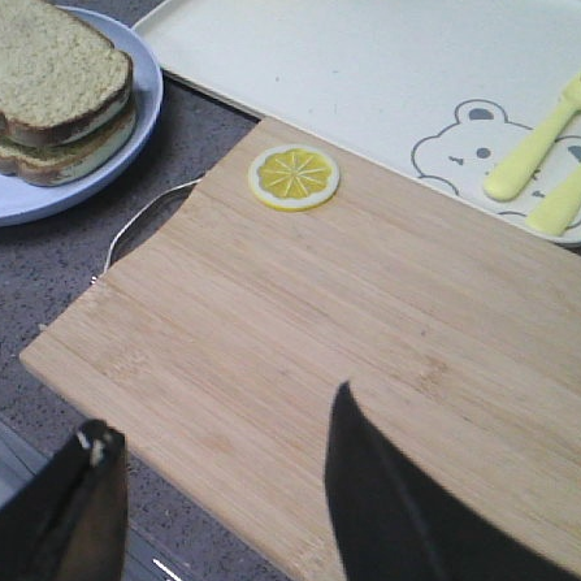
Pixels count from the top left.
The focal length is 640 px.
Closer to the jaws, the yellow lemon slice at (294, 177) or is it the tray at (345, 68)? Format: JSON
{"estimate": "yellow lemon slice"}
Is the bread at (14, 57) leftwards compared to the claw? Format: JSON
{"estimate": true}
Along the line the hand is pointing, how far ahead of the fingertips does the bread at (14, 57) lie (cm)? No need to be exact. Format: JSON
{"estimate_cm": 37}
